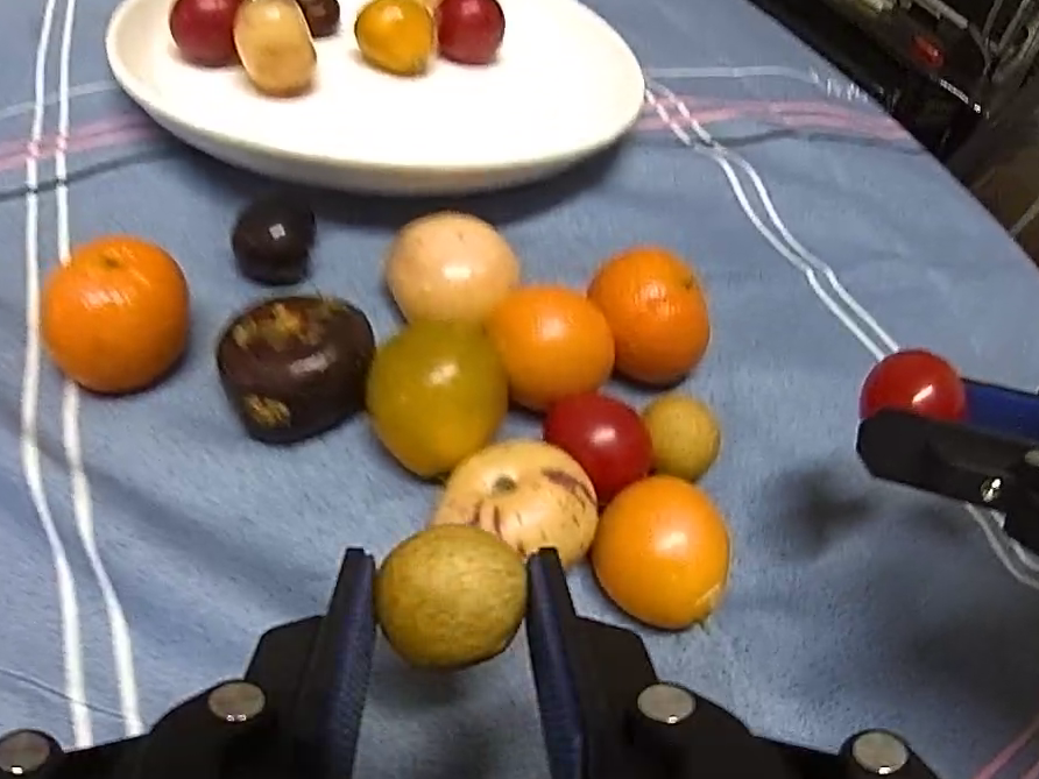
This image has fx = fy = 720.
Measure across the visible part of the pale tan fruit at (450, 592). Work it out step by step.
Real span ≈ 2.4 cm
Edges: (450, 525), (450, 667)
Span in pixels = 667 - 525 = 142 px
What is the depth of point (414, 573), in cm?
11.2
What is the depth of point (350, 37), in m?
0.349
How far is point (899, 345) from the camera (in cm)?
27.3
